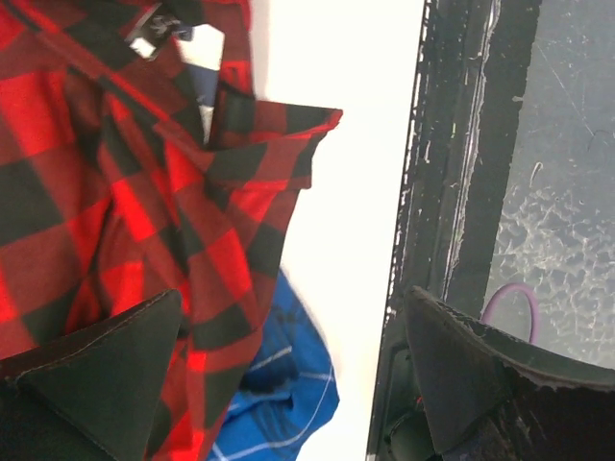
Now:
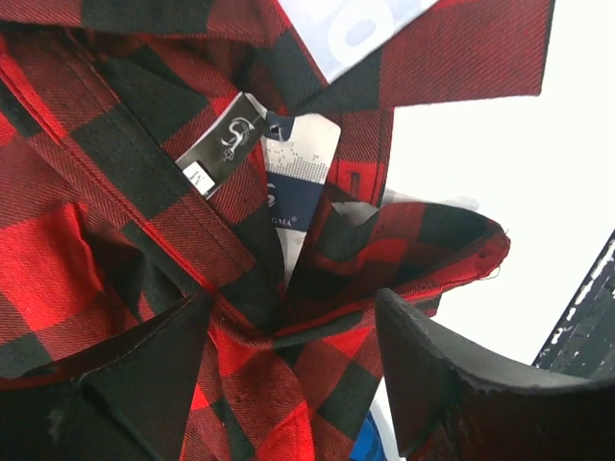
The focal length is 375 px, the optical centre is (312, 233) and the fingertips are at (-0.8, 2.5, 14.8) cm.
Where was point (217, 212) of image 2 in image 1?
[158, 69]
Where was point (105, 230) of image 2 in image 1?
[78, 95]
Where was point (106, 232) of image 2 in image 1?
[78, 98]
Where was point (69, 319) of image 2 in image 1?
[53, 150]
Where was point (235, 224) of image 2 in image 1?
[171, 78]
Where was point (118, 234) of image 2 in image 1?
[87, 100]
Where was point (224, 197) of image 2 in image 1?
[161, 61]
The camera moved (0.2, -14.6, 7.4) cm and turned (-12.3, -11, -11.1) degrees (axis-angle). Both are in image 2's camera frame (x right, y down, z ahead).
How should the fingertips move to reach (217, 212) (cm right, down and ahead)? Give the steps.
Same point in image 1: (158, 69)
Lens distortion: small
Corrected for the turn = (158, 69) rotated by (12.3, 11, 11.1) degrees = (266, -49)
Parallax in y = -49 - 212 = -261 px
Pixels from centre = -49 - 233 = -282 px
Depth = (focal length * move down - pixels from centre * move ahead) / parallax = (375 * (-14.6) - (-282) * 7.4) / (-261) = (-5475 - (-2086.8)) / (-261) = -3388.2 / (-261) = 13.0 cm
Right of the camera = (x - centre x) * depth / focal length = (217 - 312) * 13.0 / 375 = -3.3 cm
Down from the camera = (y - centre y) * depth / focal length = (212 - 233) * 13.0 / 375 = -0.7 cm
Offset = (right, down, depth) - fingertips = (-3.3, -0.7, 13.0) - (-0.8, 2.5, 14.8) = (-2.5, -3.2, -1.8) cm
Between the fingers? no
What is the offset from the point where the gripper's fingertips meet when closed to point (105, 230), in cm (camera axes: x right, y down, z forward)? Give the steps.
Same point in image 1: (78, 95)
Lens distortion: small
Corrected for the turn = (78, 95) rotated by (12.3, 11, 11.1) degrees = (186, -26)
Parallax in y = -26 - 230 = -256 px
Pixels from centre = -26 - 233 = -259 px
Depth = (focal length * move down - pixels from centre * move ahead) / parallax = (375 * (-14.6) - (-259) * 7.4) / (-256) = (-5475 - (-1916.6)) / (-256) = -3558.4 / (-256) = 13.9 cm
Right of the camera = (x - centre x) * depth / focal length = (105 - 312) * 13.9 / 375 = -7.7 cm
Down from the camera = (y - centre y) * depth / focal length = (230 - 233) * 13.9 / 375 = -0.1 cm
Offset = (right, down, depth) - fingertips = (-7.7, -0.1, 13.9) - (-0.8, 2.5, 14.8) = (-6.9, -2.6, -0.9) cm
Between the fingers? no
